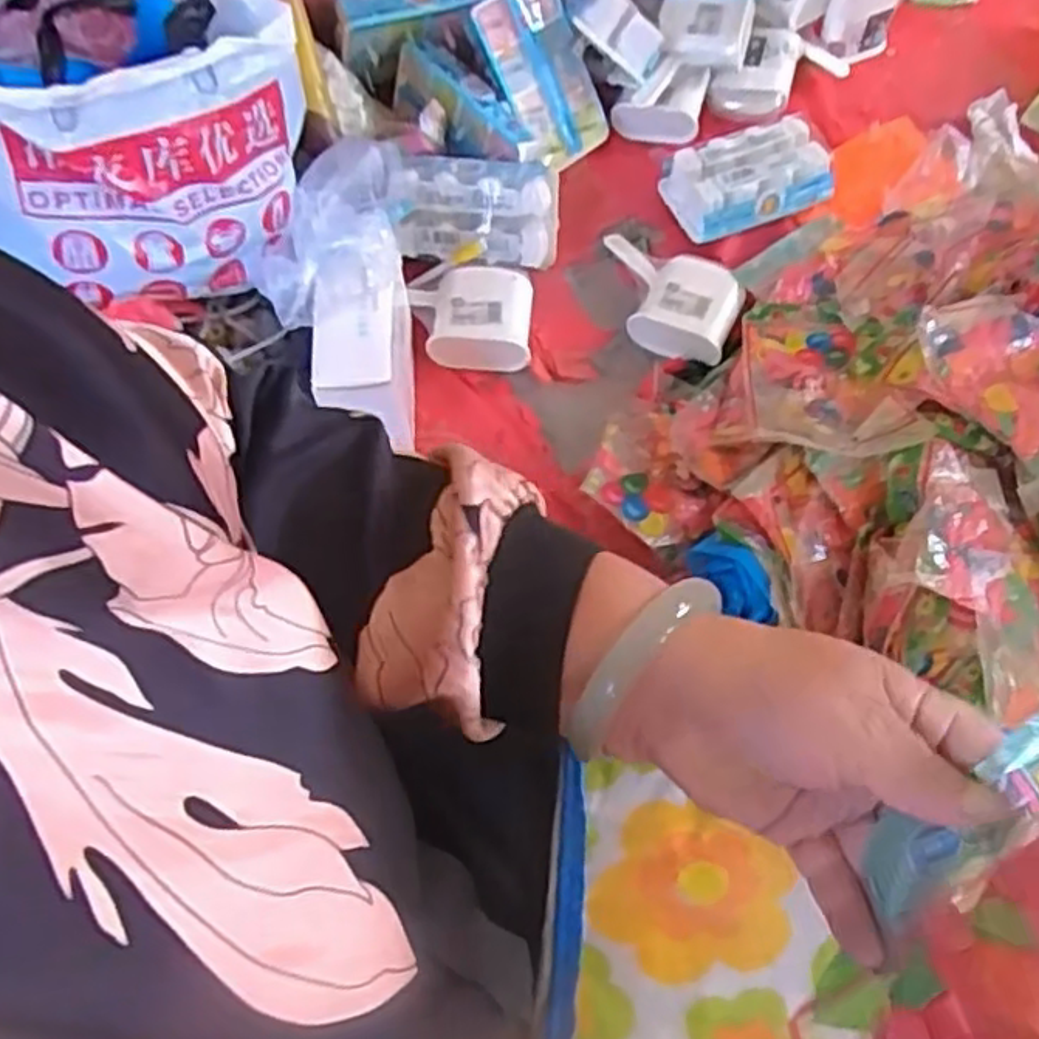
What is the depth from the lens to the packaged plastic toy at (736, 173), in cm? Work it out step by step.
Edge pixels: (667, 207), (829, 152)
Actual size parallel to the image plane ~ 19.6 cm
Size in the image = sqrt((829 - 667)**2 + (207 - 152)**2) = 171 px
Focal length ~ 890 px
Depth = focal length * actual size / size in the image = 890 * 19.6 / 171 = 102.0 cm
